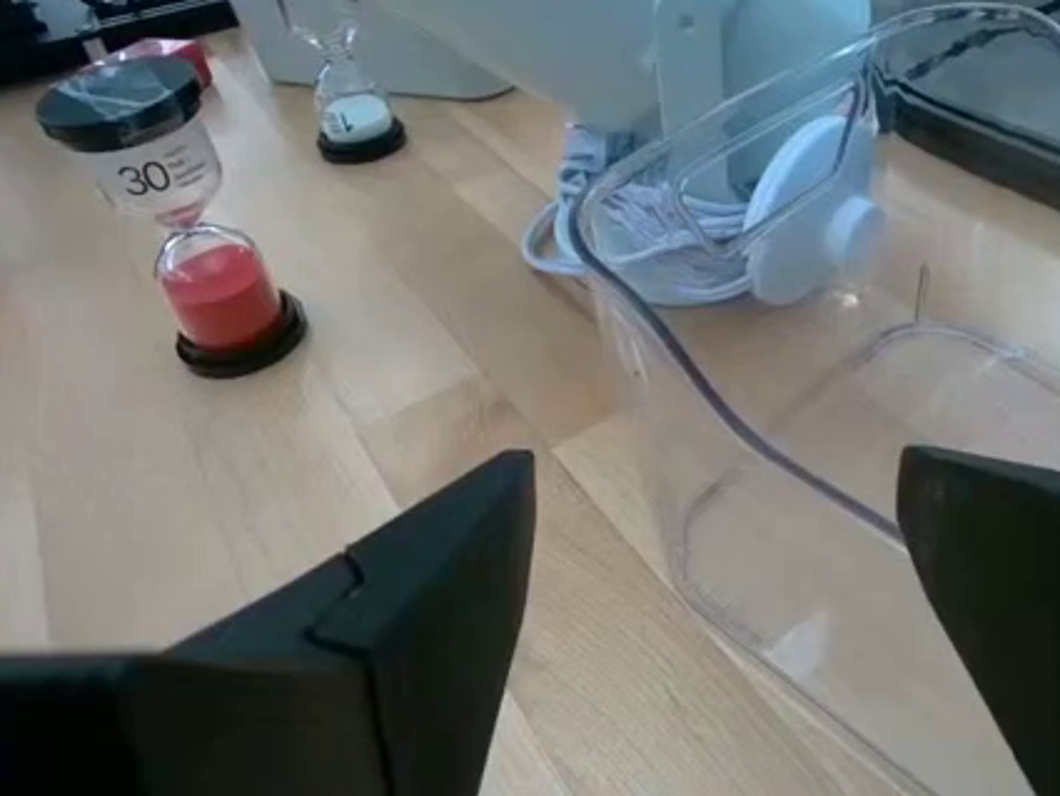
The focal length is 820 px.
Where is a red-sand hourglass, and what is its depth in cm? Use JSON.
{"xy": [118, 111], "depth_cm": 23.7}
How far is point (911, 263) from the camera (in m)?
0.324
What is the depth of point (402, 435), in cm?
26.8
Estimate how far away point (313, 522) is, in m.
0.243
